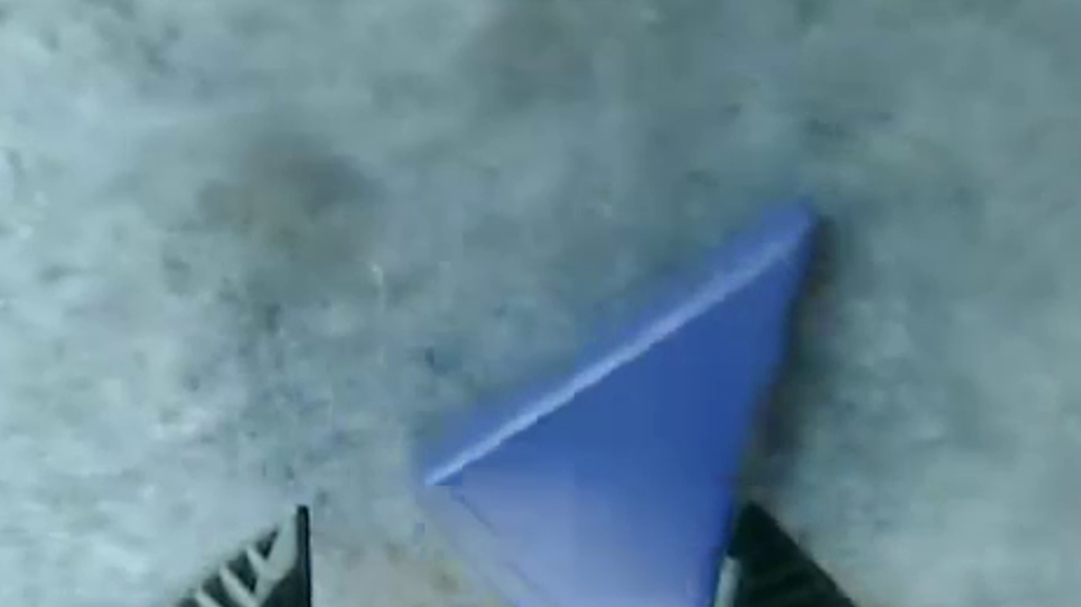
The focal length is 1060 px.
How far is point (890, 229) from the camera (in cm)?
9.9
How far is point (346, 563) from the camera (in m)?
0.12
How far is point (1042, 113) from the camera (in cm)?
9.5
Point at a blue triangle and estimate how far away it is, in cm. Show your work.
Position in the image: (589, 491)
Endpoints: (473, 415), (733, 491)
Size in the image = √((733 − 473)² + (491 − 415)²) = 271 px
Physical size ≈ 2.7 cm
Distance = focal length × physical size / size in the image = 1060 × 2.7 / 271 = 10.6 cm
